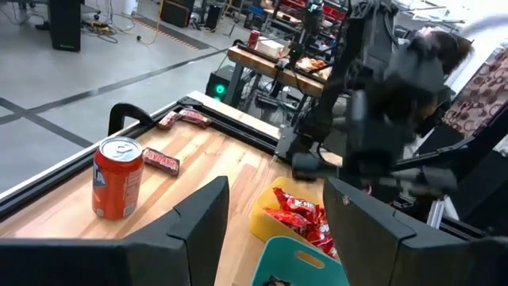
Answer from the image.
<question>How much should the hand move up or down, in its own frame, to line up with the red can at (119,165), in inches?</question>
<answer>3.5 down</answer>
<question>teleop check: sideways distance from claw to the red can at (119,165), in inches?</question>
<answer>7.7 left</answer>
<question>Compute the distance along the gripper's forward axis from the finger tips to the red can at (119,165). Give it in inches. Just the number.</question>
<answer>8.6</answer>
